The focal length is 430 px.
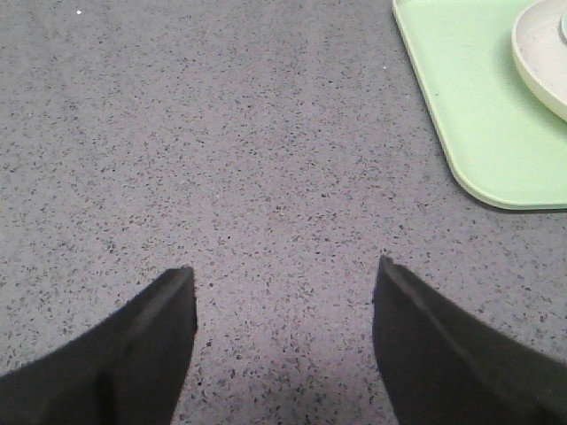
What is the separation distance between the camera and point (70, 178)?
293mm

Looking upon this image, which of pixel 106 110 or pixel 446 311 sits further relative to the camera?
pixel 106 110

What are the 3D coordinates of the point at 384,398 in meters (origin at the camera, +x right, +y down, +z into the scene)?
(0.049, 0.100, 0.213)

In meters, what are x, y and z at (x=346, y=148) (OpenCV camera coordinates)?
(0.046, -0.032, 0.316)

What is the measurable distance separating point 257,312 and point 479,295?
127 mm

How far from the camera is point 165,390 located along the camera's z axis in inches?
3.67

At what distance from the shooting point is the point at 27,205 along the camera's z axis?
0.917 feet

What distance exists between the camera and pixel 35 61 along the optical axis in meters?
0.37

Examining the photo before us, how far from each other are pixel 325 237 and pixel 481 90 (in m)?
0.19

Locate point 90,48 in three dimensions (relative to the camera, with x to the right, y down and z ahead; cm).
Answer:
(-16.8, -12.5, 38.0)

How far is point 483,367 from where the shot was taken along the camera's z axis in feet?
0.23

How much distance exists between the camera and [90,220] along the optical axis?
274 mm

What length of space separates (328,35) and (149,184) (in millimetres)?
220

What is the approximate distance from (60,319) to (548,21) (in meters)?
0.45

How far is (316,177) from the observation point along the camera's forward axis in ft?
0.98

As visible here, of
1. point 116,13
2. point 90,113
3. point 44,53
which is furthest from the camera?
point 116,13

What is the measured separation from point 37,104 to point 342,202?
24.4cm

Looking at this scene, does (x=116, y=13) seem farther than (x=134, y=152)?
Yes

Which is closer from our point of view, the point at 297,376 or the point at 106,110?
the point at 297,376

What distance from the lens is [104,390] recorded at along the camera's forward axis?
0.224ft

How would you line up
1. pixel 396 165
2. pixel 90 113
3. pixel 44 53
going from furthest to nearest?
pixel 44 53 → pixel 90 113 → pixel 396 165

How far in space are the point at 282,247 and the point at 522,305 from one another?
0.458 feet

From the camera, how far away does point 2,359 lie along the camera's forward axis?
222mm
